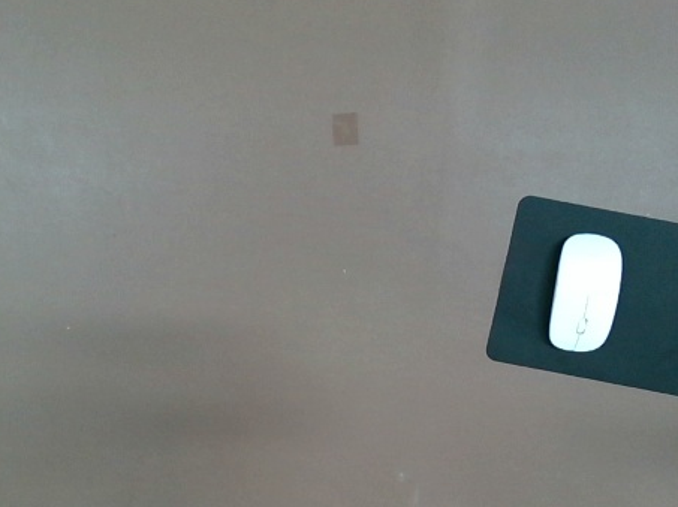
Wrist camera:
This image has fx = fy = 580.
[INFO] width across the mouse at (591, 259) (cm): 5.7
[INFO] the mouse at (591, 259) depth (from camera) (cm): 54.0
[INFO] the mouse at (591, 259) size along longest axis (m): 0.113
